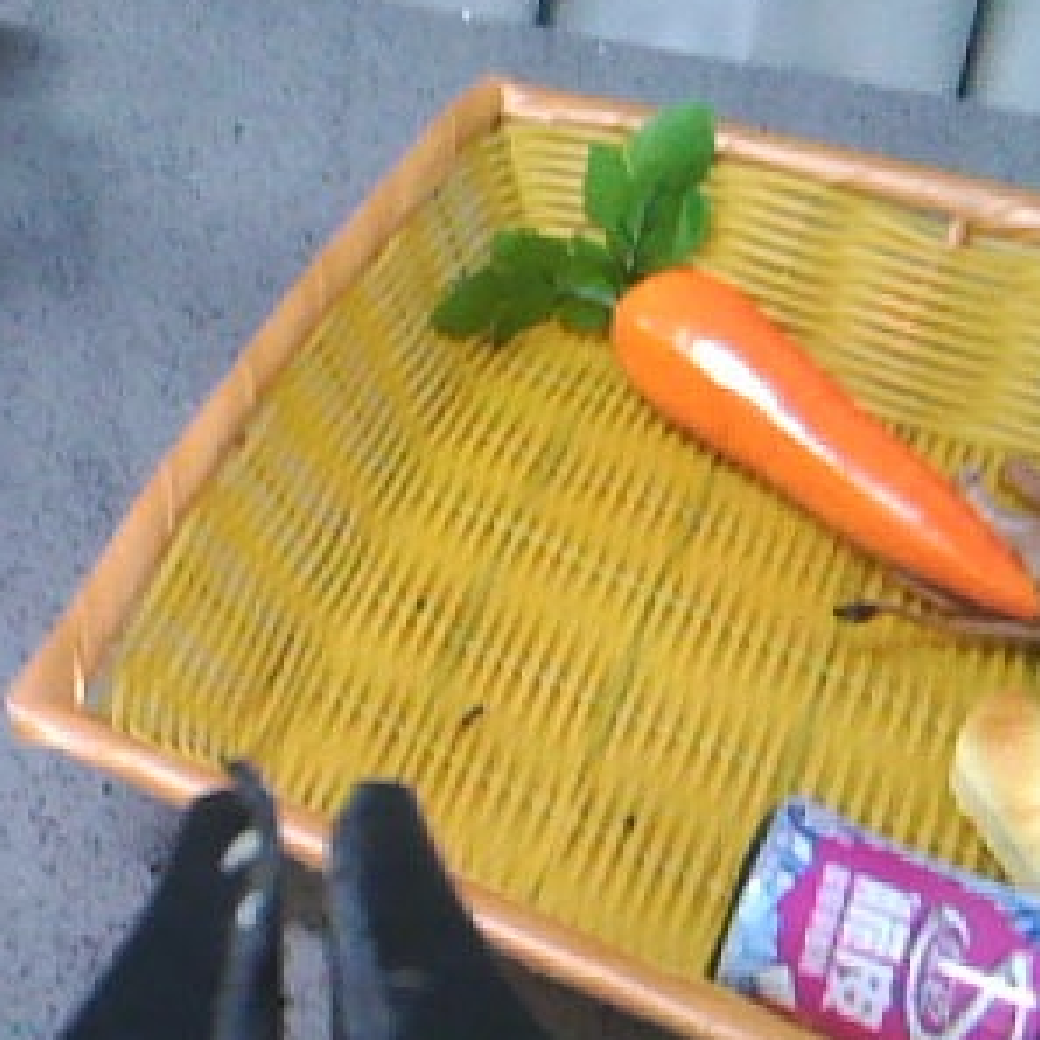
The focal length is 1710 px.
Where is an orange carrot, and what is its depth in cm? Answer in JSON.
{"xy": [705, 355], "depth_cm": 48.8}
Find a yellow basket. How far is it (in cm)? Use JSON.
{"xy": [425, 558], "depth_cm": 47.8}
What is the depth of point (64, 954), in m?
0.40
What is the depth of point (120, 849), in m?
0.42
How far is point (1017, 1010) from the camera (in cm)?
33.2
